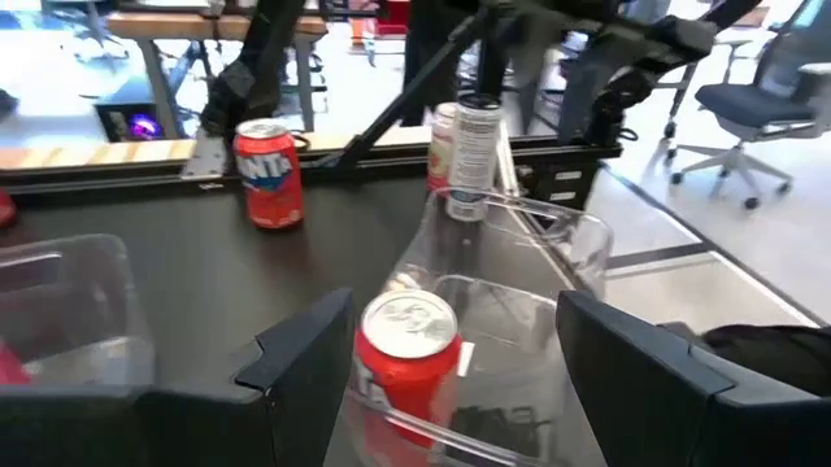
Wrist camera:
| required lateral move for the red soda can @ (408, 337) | Left |
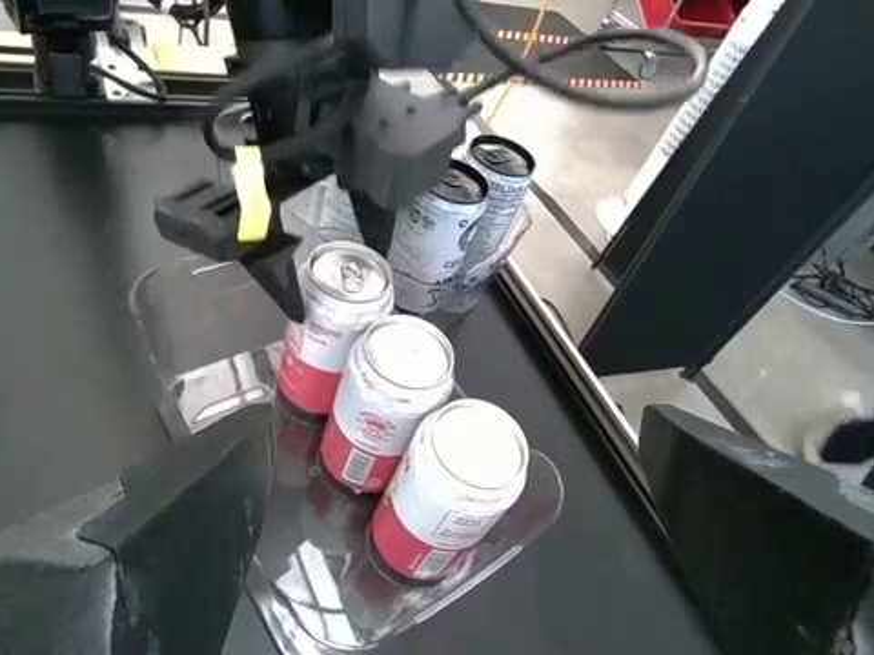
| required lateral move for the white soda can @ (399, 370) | Left |
